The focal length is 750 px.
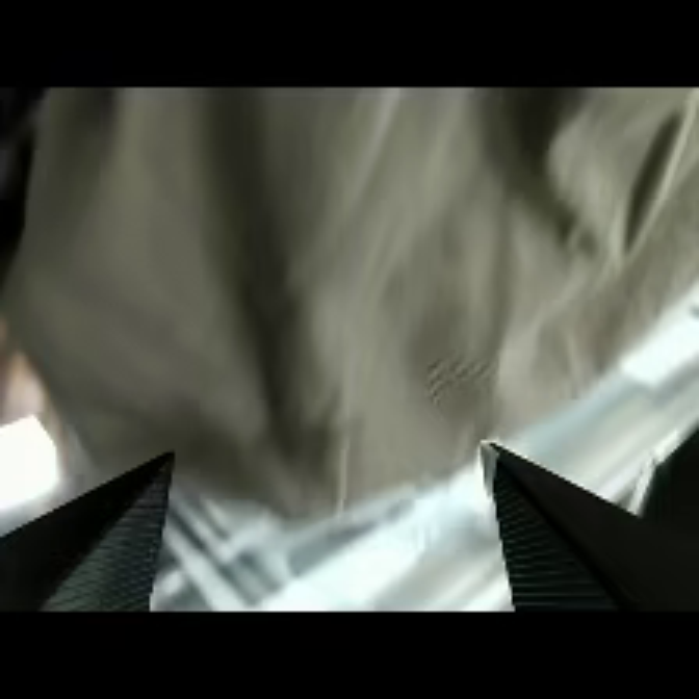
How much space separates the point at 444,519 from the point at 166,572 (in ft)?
0.554

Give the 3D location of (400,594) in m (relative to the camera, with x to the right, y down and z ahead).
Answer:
(0.039, 0.120, 0.384)

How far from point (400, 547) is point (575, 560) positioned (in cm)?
28.0

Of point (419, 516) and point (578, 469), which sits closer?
point (419, 516)

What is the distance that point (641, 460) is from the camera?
0.537 meters

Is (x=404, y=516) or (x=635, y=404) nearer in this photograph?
(x=404, y=516)

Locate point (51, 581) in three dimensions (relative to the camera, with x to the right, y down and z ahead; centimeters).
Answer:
(-2.8, 2.3, 7.7)

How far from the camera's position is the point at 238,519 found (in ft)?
0.856

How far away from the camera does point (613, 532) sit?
0.283 feet

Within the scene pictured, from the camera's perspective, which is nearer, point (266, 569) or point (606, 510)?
point (606, 510)

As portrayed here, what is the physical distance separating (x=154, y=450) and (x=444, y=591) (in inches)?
10.08

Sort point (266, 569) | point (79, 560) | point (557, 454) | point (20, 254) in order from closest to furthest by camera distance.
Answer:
point (79, 560), point (20, 254), point (266, 569), point (557, 454)

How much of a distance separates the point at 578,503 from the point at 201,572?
192mm

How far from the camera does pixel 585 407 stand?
17.59 inches

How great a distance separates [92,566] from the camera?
85 millimetres

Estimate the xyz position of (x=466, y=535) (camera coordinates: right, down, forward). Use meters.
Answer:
(0.076, 0.094, 0.406)

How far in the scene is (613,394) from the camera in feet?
1.555

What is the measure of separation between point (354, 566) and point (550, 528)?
253mm

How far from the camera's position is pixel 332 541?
309 millimetres

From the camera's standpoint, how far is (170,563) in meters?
0.247

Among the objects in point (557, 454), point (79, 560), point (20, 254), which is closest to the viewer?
point (79, 560)

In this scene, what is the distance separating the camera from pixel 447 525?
38.0 centimetres

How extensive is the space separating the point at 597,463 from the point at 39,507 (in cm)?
40.8
